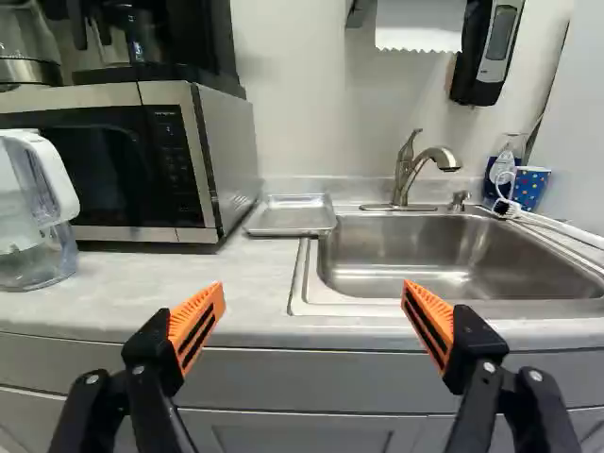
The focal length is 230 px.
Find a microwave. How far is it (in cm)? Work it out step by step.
Position in the image: (158, 153)
Edge pixels: (130, 82), (130, 241)
Size in the image = 241 − 82 = 159 px
Physical size ≈ 30.0 cm
Distance = focal length × physical size / size in the image = 230 × 30.0 / 159 = 43.4 cm
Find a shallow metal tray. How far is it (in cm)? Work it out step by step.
Position in the image: (305, 214)
Edge pixels: (251, 216), (334, 214)
Size in the image = √((334 − 251)² + (216 − 214)²) = 83 px
Physical size ≈ 23.9 cm
Distance = focal length × physical size / size in the image = 230 × 23.9 / 83 = 66.2 cm
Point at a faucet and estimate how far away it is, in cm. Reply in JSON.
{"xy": [408, 167], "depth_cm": 68.1}
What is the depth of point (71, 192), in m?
0.344
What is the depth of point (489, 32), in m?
0.572
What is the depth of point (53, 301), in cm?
35.7
